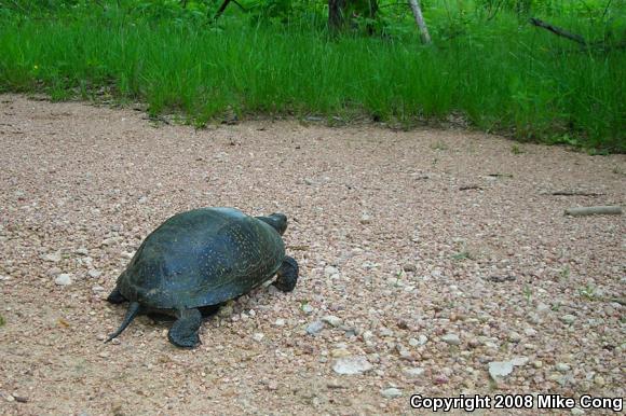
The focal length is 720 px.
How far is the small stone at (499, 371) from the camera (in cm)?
260.7
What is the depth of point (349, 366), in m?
2.66
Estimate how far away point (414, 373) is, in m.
2.62
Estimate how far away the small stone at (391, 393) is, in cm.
249.0
